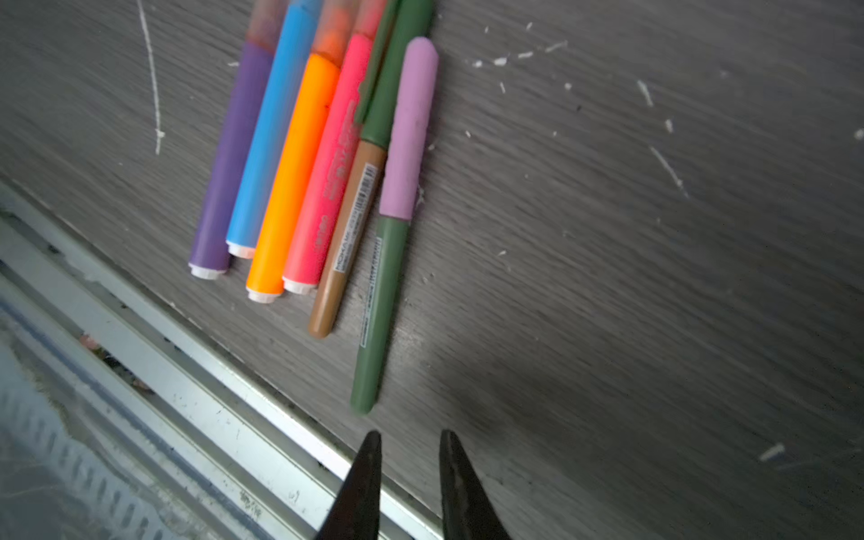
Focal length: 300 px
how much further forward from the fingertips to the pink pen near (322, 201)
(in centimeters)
5.6

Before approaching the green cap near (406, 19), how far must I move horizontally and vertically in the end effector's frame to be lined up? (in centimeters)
0.6 to the left, then 11.5 up

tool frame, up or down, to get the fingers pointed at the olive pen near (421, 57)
up

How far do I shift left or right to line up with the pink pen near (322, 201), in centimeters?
3.9 to the left

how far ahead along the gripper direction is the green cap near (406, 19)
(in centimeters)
7.3

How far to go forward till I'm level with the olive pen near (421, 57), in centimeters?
6.2

